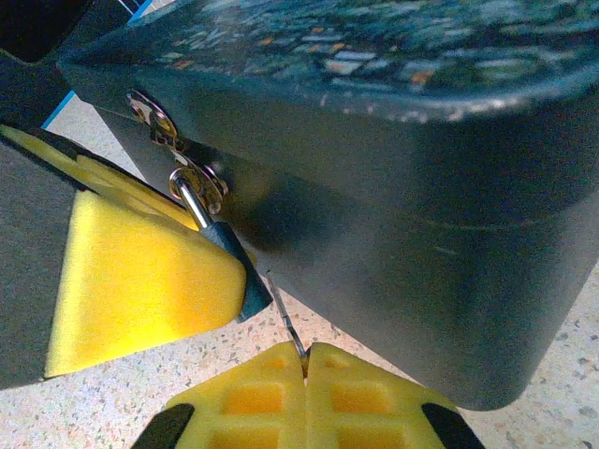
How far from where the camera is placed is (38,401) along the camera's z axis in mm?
227

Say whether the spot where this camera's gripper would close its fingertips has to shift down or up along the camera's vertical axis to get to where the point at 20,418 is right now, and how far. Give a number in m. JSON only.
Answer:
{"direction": "down", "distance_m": 0.085}

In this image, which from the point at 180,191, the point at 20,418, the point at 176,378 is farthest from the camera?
the point at 20,418

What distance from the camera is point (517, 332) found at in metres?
0.064

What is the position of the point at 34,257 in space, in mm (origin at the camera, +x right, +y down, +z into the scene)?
(-47, 5, 64)

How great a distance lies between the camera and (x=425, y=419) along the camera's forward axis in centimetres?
5.9

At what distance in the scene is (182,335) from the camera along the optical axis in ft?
0.254

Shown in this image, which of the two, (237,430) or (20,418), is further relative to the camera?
(20,418)

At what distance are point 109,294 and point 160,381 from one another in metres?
0.138

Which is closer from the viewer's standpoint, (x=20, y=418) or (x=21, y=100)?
(x=20, y=418)

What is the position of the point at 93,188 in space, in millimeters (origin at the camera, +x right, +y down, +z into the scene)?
(-39, -8, 69)

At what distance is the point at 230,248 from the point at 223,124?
0.105 feet

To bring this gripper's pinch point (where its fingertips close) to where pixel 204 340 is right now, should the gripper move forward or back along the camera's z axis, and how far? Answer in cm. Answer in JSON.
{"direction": "forward", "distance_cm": 8.9}

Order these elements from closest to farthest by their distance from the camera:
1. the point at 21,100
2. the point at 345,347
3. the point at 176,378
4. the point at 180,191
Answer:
the point at 180,191 < the point at 345,347 < the point at 176,378 < the point at 21,100

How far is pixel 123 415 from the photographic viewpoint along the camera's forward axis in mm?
186

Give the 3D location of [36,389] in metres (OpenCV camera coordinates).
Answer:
(-0.170, 0.104, 0.233)

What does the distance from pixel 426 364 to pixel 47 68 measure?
70.2 centimetres

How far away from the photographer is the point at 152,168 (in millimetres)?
140

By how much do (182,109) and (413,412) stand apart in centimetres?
7.3

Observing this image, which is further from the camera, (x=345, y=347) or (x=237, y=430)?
(x=345, y=347)

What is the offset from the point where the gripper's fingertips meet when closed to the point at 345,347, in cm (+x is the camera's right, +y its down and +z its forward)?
(1.6, 1.2, 5.1)

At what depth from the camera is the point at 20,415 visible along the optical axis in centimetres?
22.9

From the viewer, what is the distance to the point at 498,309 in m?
0.060

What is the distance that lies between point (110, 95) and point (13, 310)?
67 mm

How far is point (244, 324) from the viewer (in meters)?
0.174

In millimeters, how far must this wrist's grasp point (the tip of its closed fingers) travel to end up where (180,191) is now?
55

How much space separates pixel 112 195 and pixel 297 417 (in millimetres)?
54
